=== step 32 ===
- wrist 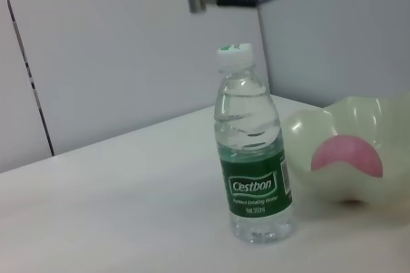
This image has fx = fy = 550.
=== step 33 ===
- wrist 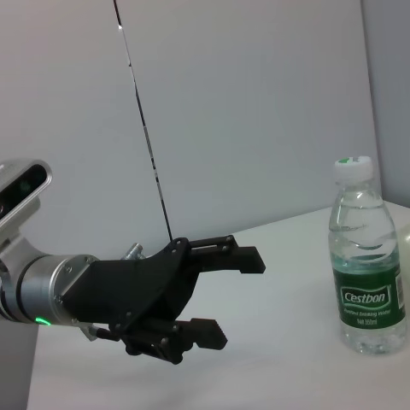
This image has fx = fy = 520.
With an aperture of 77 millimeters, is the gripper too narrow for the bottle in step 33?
no
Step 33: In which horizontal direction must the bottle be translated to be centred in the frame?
left
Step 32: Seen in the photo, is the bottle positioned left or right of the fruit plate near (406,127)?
left
